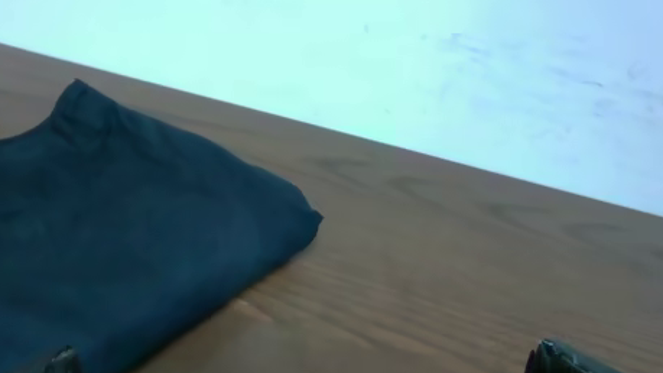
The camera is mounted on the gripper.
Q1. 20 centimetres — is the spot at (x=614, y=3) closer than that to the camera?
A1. no

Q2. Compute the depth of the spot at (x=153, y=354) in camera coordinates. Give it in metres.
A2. 0.276 metres

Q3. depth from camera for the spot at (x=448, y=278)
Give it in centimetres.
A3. 41.3 centimetres

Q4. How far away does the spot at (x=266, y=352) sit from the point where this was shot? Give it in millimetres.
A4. 299 millimetres

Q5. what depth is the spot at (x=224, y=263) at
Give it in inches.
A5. 12.1 inches

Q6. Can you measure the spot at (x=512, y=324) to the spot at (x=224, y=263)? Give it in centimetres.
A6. 23.6 centimetres

